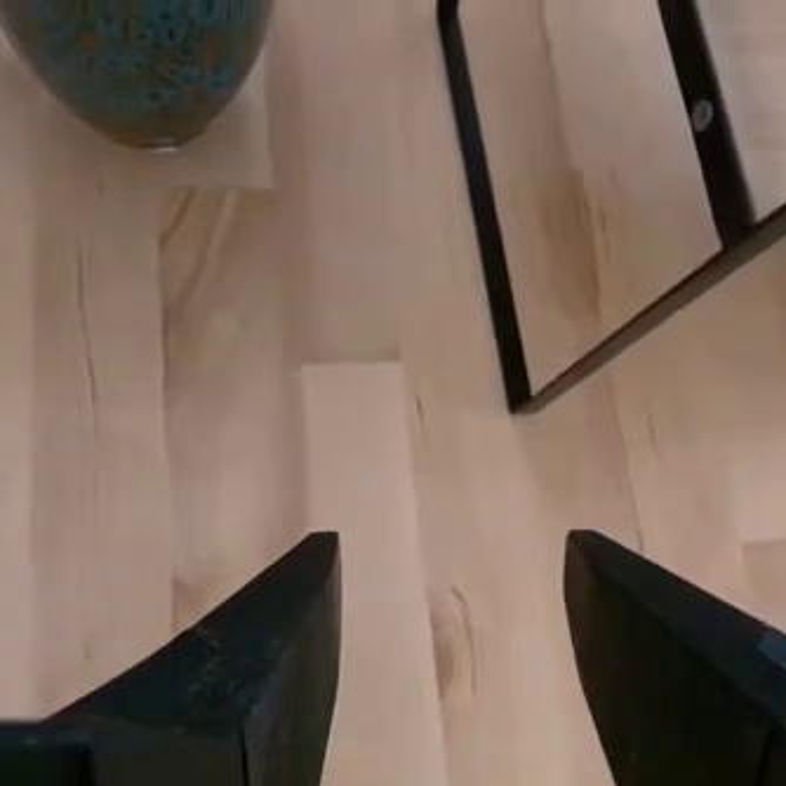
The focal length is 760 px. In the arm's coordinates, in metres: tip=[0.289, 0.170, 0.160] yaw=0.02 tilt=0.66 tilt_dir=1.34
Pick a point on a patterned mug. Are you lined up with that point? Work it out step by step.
Patterned mug: pixel (142, 62)
Where the gripper would land if it went straight down: (328, 609)
Offset right in the image ≈ -0.070 m
Offset up in the image ≈ 0.162 m
Image right, in the arm's axes = (cos(yaw), sin(yaw)) = (cos(0.02), sin(0.02)) = (1.000, 0.020)
Image up, in the arm's axes = (-sin(yaw), cos(yaw)) = (-0.020, 1.000)
Move = offset right × image right + offset up × image up = -0.070 × (1.000, 0.020) + 0.162 × (-0.020, 1.000) = (-0.073, 0.161) m
Target = tip + move = (0.289, 0.170) + (-0.073, 0.161) = (0.216, 0.331) m
Distance to move = √((-0.073)² + 0.161²) = 0.177 m
Lined up (within 0.02 m)? 0.177 ≥ 0.02, so no
